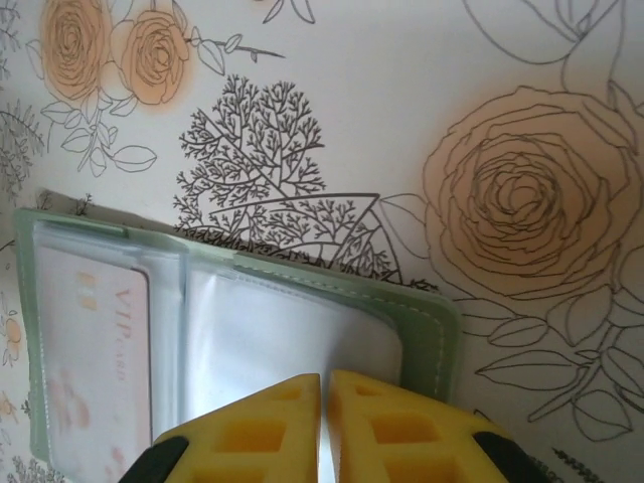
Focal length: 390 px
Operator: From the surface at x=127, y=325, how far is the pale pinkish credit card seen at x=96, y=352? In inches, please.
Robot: 1.0 in
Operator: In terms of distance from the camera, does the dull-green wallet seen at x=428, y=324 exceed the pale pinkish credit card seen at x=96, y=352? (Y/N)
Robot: N
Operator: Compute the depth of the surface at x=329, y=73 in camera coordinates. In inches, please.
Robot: 3.5 in
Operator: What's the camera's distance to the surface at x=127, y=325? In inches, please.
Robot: 5.2 in
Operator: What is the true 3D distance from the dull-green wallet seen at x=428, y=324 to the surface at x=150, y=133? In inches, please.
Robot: 3.8 in
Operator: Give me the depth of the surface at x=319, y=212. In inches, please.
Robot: 3.7 in
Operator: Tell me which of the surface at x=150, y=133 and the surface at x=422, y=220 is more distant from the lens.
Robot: The surface at x=150, y=133
